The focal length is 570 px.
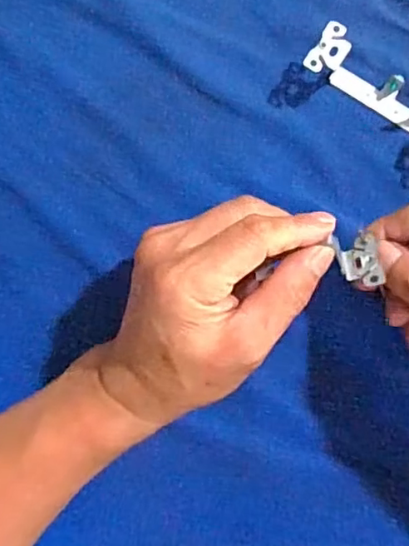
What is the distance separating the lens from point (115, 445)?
0.994 ft

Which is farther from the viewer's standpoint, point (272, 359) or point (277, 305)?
point (272, 359)

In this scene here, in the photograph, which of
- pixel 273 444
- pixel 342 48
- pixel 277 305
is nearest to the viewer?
pixel 277 305

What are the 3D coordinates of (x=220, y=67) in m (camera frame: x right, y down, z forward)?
(0.010, -0.131, 0.352)

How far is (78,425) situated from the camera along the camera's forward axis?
29.6cm

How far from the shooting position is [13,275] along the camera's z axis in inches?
14.04

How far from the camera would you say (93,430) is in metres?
0.297

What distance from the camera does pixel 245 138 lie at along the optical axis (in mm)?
350

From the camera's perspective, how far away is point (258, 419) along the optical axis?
13.85 inches

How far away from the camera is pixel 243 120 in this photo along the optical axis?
0.350 meters

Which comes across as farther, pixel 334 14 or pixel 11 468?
pixel 334 14

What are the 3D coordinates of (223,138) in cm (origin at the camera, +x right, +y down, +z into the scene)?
(1.2, -8.4, 35.1)

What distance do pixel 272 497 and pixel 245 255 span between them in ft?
0.559

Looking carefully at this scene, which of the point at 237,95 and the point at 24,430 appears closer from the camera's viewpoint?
the point at 24,430

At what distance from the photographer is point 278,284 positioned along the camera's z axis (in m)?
0.273

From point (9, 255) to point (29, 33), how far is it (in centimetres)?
14.4

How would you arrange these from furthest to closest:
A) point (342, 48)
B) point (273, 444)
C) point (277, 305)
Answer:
point (273, 444)
point (342, 48)
point (277, 305)

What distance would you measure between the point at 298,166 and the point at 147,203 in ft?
0.318

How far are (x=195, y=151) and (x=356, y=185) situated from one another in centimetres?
10.2

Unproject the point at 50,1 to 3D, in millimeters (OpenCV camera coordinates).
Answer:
(-101, -178, 361)

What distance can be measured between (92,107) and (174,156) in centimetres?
6.2

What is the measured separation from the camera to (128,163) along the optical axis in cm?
35.6

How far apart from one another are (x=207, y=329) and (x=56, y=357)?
0.396 ft
